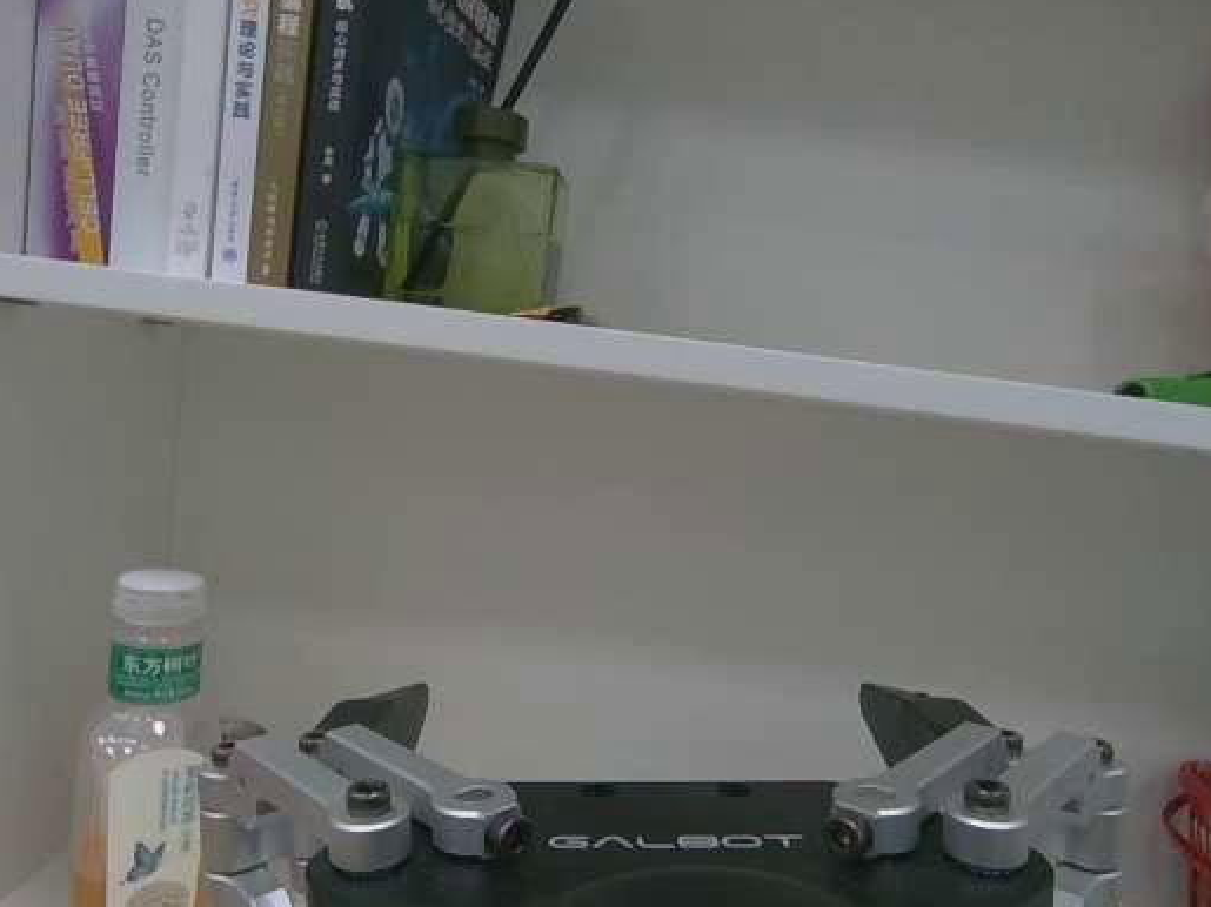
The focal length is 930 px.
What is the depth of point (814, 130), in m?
0.616
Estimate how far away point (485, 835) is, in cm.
13.5
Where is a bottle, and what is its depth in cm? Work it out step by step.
Pixel: (478, 217)
Edge pixels: (393, 200), (564, 217)
Span in pixels = √((564 − 393)² + (217 − 200)²) = 172 px
Physical span ≈ 9.4 cm
Distance from the camera = focal length × physical span / span in pixels = 930 × 9.4 / 172 = 50.8 cm
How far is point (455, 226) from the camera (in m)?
0.506
